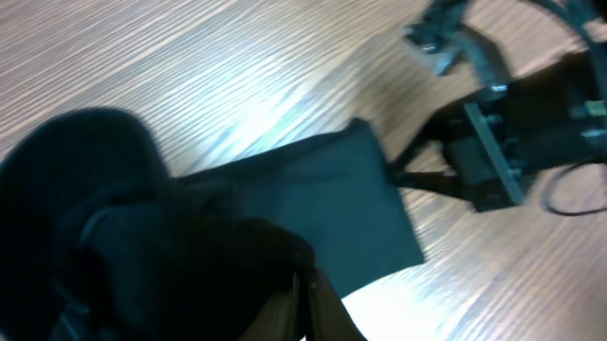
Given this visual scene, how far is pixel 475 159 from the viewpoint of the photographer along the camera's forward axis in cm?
17.5

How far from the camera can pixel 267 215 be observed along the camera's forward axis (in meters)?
0.26

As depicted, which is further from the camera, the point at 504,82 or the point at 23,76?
the point at 23,76

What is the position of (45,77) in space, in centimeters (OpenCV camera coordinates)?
(-22.2, -8.1, 26.2)

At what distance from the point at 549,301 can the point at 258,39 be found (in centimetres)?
41.7

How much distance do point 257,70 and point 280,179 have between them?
10.7 cm

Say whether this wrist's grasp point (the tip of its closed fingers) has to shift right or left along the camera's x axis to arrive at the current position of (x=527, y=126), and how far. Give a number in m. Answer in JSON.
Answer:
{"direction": "right", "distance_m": 0.121}

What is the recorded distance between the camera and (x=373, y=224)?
11.04 inches

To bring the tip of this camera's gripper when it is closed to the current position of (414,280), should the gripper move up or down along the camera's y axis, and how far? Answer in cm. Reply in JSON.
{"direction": "down", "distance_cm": 7.7}

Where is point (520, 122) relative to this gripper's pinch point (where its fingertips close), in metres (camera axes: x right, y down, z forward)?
(0.119, -0.060, 0.071)

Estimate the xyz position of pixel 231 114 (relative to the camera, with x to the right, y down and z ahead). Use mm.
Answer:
(-68, -53, 287)

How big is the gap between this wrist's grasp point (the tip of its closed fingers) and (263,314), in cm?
3.3

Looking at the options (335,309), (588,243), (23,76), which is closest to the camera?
(335,309)

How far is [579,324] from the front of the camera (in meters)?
0.34

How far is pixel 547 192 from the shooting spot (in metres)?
0.34

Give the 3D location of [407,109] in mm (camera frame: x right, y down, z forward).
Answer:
(106, -64, 318)

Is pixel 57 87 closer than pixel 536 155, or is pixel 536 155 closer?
pixel 536 155

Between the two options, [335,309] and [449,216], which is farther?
[449,216]

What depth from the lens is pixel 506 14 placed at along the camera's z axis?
34.6 centimetres

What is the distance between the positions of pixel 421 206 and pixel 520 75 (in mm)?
192

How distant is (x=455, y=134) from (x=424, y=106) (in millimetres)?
147

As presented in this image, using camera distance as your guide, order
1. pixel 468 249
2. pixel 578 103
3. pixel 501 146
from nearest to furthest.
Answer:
pixel 578 103
pixel 501 146
pixel 468 249

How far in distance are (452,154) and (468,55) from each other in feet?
0.20

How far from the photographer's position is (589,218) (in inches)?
13.82

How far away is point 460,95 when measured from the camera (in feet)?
1.08

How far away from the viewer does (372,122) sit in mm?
311

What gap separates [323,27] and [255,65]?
0.08 metres
